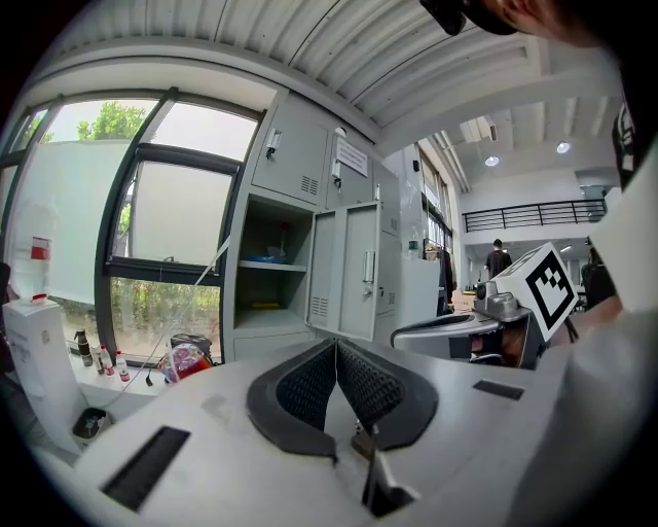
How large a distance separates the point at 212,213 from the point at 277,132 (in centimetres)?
85.4

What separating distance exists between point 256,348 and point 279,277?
460mm

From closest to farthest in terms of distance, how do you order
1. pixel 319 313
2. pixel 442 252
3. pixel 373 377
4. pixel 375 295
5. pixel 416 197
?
pixel 373 377
pixel 375 295
pixel 319 313
pixel 416 197
pixel 442 252

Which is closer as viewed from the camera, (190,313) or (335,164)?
(335,164)

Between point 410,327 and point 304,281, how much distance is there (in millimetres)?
514

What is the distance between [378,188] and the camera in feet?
2.700

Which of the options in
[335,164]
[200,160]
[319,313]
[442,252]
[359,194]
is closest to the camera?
[319,313]

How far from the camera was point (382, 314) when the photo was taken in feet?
2.684

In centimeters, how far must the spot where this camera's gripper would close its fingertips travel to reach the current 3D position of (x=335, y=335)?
46.3

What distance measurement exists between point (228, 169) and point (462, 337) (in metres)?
1.487

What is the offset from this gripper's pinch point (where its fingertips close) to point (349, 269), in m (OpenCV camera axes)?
(0.047, -0.034, 0.376)

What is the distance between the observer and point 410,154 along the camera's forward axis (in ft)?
7.307

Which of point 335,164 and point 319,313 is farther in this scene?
point 335,164

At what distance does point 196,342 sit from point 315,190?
3.856ft

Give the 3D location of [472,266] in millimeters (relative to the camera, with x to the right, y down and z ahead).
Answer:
(5803, 124, 5132)

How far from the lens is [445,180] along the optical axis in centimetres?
461.0

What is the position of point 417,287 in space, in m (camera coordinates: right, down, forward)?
(0.575, 0.165, 0.956)

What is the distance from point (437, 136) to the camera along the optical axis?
3073 mm

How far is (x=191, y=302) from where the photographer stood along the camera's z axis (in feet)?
2.776

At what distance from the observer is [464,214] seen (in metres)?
5.245

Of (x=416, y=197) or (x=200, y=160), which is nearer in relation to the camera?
(x=200, y=160)

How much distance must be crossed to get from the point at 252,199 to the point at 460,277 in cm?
665.6

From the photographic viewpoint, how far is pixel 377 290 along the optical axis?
417 mm

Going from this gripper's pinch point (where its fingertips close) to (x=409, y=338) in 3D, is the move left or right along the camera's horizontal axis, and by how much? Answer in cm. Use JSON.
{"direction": "right", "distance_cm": 6.8}

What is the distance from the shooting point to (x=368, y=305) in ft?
1.425

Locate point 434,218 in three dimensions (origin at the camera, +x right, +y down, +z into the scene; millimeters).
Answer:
(2744, -1188, 3641)

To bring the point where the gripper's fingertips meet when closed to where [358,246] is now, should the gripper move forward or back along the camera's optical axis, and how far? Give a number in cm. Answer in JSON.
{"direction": "forward", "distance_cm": 36.9}
